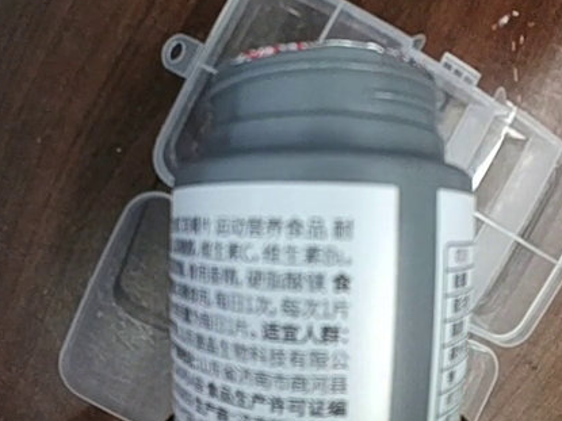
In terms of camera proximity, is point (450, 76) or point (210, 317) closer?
point (210, 317)

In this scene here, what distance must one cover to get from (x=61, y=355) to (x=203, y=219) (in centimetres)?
12.6

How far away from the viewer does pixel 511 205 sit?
0.14 m

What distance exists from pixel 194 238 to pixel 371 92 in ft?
0.10

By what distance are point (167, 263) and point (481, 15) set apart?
12.7 centimetres

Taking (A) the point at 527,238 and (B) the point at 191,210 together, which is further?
(A) the point at 527,238

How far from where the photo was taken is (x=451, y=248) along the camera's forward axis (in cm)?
5.9

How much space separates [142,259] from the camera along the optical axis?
142 millimetres

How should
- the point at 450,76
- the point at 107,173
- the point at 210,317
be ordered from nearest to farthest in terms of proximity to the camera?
1. the point at 210,317
2. the point at 450,76
3. the point at 107,173

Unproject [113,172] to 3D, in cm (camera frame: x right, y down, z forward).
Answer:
(-5.2, -1.2, 13.5)

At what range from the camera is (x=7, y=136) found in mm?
132

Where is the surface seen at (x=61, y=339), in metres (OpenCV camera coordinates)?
(-0.080, 0.047, 0.149)

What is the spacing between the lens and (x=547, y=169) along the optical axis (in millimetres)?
134

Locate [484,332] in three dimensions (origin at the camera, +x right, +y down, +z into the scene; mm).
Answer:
(70, 43, 143)

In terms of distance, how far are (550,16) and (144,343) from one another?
0.18 metres

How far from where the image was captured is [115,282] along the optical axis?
14.3cm

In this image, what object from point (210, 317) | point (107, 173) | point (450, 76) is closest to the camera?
point (210, 317)

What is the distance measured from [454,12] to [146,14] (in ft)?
0.31

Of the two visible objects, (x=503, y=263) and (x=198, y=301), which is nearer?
(x=198, y=301)

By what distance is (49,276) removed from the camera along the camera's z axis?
0.470 feet

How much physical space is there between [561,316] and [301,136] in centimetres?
14.4

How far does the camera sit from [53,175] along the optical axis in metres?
0.14

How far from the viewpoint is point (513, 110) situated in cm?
13.0
